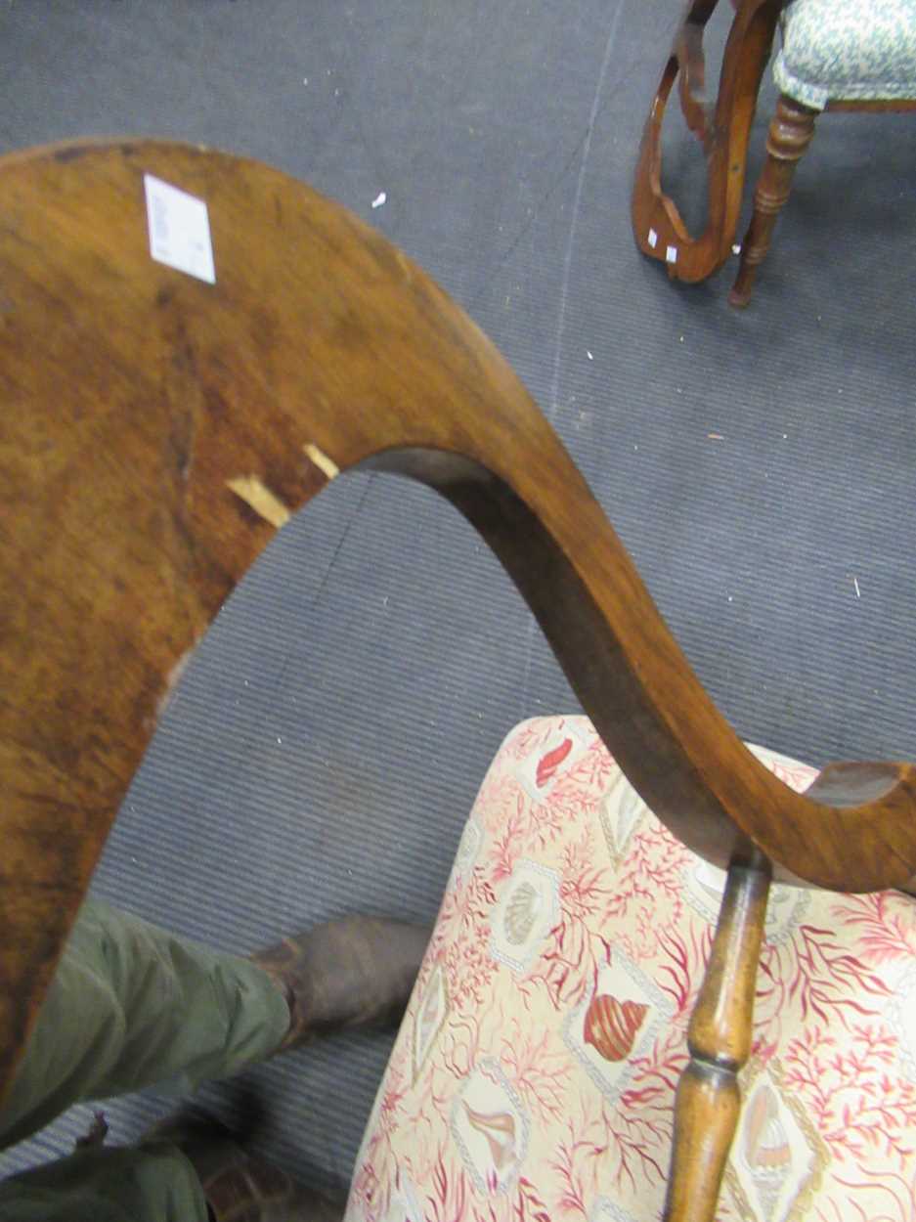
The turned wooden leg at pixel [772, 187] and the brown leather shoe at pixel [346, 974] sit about 97 cm from each other.
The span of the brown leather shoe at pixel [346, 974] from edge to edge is 11 cm.
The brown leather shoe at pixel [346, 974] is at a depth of 121 cm.
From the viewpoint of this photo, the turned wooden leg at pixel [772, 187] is 140 cm away.
